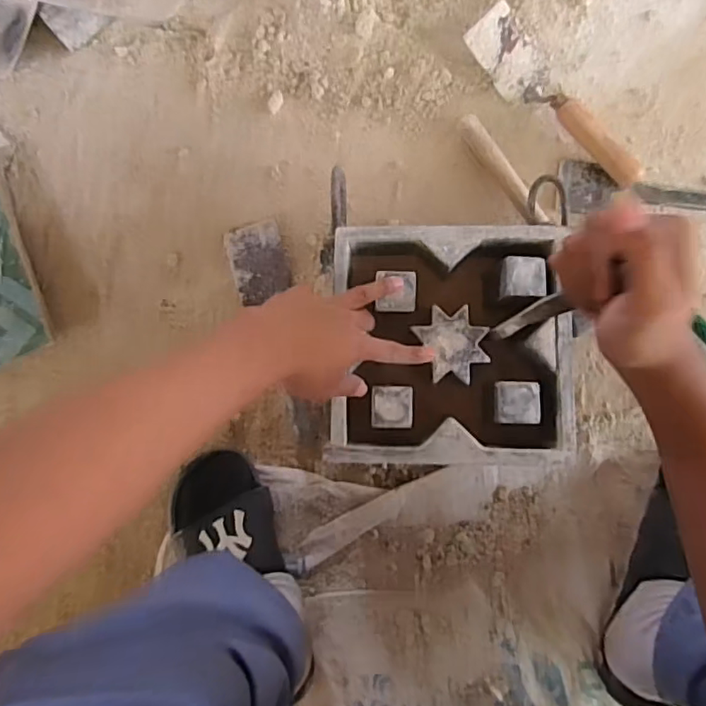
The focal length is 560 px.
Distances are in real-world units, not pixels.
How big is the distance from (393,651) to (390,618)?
36 mm

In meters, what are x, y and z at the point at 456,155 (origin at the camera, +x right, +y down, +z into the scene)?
(0.128, -0.247, 0.676)

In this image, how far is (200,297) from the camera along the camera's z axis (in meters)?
0.70

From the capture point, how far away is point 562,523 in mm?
648

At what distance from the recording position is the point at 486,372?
0.61 meters

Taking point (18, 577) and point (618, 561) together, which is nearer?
point (18, 577)

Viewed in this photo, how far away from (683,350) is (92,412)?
32.9 cm

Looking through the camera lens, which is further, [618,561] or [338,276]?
[618,561]

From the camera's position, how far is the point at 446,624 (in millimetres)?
654

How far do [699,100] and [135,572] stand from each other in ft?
2.90

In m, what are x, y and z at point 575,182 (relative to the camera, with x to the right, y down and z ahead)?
(0.269, -0.207, 0.656)

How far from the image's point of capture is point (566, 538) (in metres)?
0.65

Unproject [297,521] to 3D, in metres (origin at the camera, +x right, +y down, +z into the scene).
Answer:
(-0.065, 0.195, 0.674)

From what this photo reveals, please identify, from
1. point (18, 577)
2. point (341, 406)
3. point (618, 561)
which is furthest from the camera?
point (618, 561)

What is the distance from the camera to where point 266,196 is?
0.69 metres

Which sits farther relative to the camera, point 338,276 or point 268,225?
point 268,225

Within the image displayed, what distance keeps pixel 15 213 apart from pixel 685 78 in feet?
2.84

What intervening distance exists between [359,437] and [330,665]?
0.28 metres

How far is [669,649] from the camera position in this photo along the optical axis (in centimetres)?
53.3

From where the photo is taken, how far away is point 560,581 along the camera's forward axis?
0.65 m

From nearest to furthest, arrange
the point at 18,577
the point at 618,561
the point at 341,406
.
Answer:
the point at 18,577
the point at 341,406
the point at 618,561

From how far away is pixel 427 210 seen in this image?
686 millimetres

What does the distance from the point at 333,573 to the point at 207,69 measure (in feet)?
2.12
